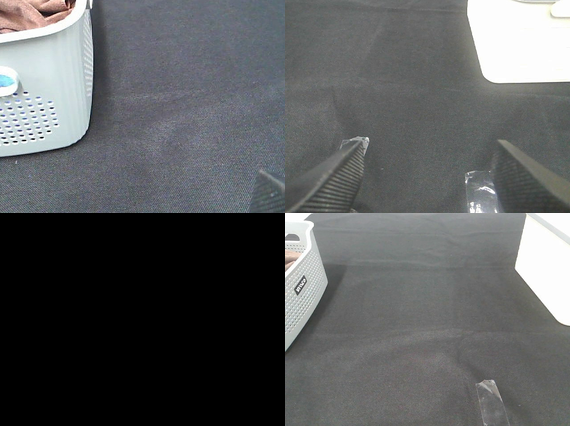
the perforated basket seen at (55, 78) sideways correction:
6.3 cm left
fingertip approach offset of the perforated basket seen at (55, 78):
21.2 cm
